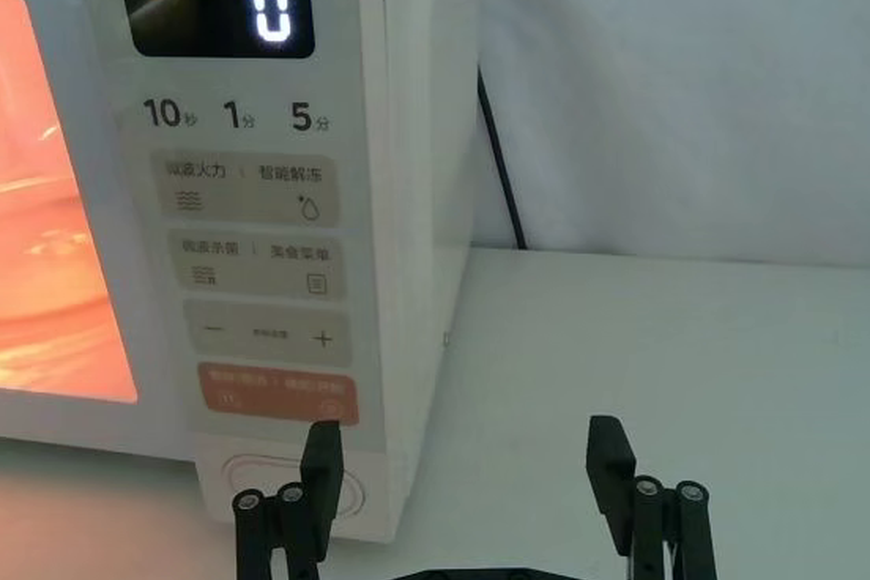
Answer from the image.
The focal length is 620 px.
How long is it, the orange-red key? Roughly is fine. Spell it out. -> Six centimetres
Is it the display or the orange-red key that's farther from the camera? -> The orange-red key
